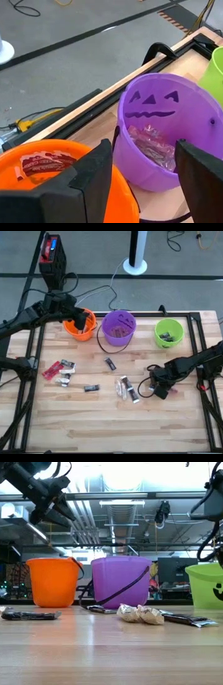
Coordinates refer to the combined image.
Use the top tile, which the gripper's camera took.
Which way is the red-wrapped candy at column 44, row 163 from the gripper, left or right?
Left.
How far does the hand have to reach forward to get level with the red-wrapped candy at column 44, row 163? A rough figure will do. Spell it out.
Eleven centimetres.
which way in the cam pic up or down so the jaws face the red-wrapped candy at column 44, row 163
Down.
